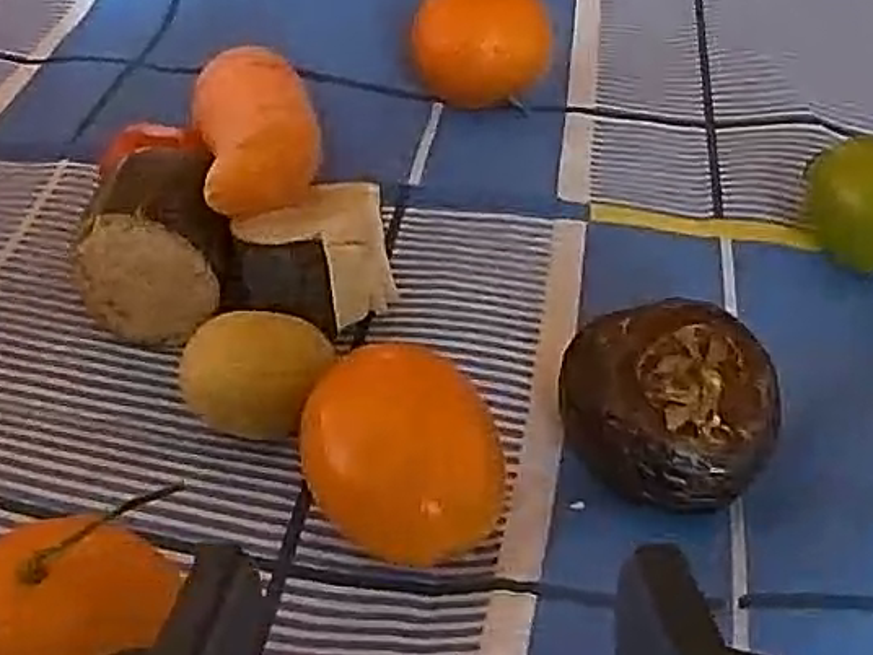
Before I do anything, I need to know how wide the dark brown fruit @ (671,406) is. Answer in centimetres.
roughly 4.1 cm

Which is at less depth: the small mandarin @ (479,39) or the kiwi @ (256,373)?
the kiwi

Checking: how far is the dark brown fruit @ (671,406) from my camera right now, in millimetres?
roughly 173 mm

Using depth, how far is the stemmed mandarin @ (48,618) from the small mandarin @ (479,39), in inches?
roughly 7.2 in

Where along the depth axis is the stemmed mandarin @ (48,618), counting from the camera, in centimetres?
roughly 13.0 cm

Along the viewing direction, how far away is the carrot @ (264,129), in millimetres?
roughly 198 mm

